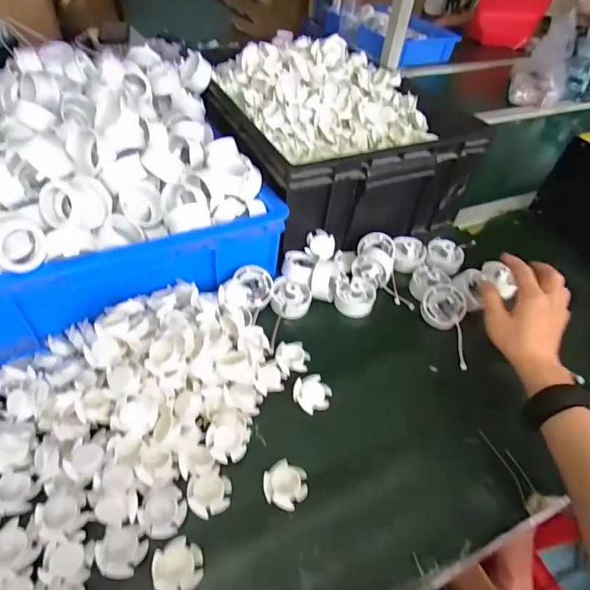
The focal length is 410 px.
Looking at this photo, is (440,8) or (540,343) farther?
(440,8)

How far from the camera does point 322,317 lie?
0.56 meters

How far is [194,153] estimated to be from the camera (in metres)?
0.51

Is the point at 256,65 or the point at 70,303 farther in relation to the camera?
the point at 256,65

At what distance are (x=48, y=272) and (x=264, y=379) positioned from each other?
0.833ft

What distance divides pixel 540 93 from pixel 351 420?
3.527 feet

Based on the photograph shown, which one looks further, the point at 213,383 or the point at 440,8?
the point at 440,8

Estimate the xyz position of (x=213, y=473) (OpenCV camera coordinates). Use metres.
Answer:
(-0.078, 0.172, 0.381)

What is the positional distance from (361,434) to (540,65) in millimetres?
1201

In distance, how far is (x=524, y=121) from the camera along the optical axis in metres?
1.17

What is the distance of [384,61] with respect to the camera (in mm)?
1219

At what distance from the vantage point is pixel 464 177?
65.6cm

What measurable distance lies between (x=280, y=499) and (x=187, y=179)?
37.7 cm

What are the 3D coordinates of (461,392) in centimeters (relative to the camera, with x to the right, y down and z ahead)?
(20.6, 12.1, 50.3)

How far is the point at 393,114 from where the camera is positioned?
2.291 ft

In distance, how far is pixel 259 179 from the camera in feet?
1.73

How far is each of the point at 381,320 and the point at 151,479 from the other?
0.35m

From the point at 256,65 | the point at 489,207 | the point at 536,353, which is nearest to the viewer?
the point at 536,353

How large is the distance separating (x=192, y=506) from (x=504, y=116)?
1.24 metres

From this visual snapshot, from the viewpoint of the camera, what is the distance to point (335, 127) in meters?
0.67

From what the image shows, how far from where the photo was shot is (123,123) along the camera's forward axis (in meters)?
0.48

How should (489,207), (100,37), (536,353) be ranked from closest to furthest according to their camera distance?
(536,353), (489,207), (100,37)

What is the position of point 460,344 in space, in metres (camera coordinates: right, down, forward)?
(0.211, 0.064, 0.521)
